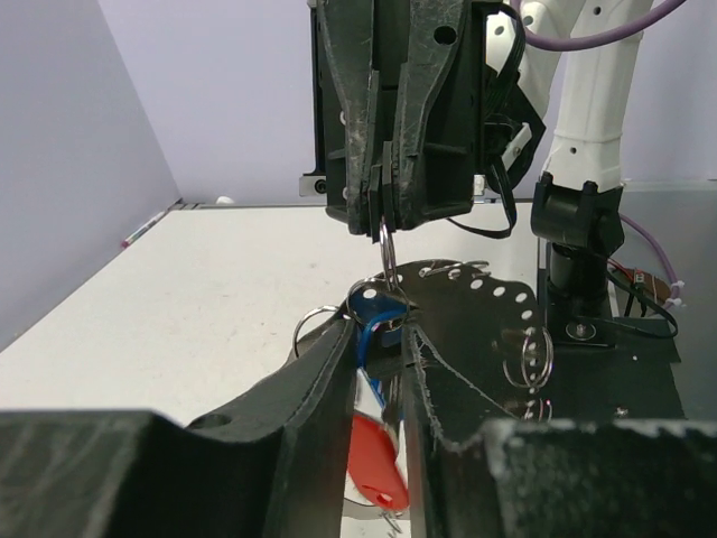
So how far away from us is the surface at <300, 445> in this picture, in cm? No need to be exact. The surface at <300, 445> sits about 6 cm away.
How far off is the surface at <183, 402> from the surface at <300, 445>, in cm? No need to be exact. Approximately 53 cm.
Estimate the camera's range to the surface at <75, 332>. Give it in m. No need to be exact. I'd say 0.70 m.
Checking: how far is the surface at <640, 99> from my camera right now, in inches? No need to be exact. Roughly 27 in from the viewpoint.
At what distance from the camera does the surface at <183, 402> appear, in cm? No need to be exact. Maybe 54 cm.
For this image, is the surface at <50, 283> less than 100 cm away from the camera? Yes.
